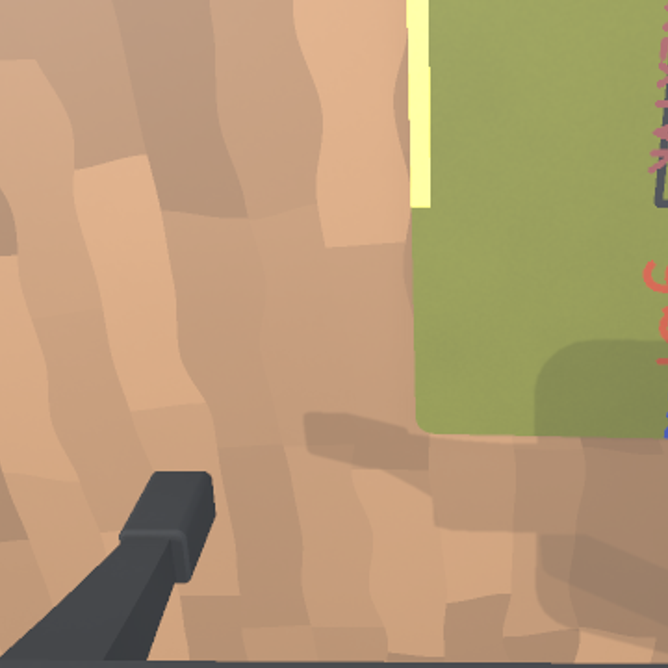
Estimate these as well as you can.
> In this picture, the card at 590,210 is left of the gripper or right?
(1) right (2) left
1
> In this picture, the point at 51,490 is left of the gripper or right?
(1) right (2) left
2
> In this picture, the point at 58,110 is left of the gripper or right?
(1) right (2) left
2
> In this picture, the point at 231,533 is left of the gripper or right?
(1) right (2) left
2
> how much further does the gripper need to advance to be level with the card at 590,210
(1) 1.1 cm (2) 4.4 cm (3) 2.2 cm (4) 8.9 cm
3
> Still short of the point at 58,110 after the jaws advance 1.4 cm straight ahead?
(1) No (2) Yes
2
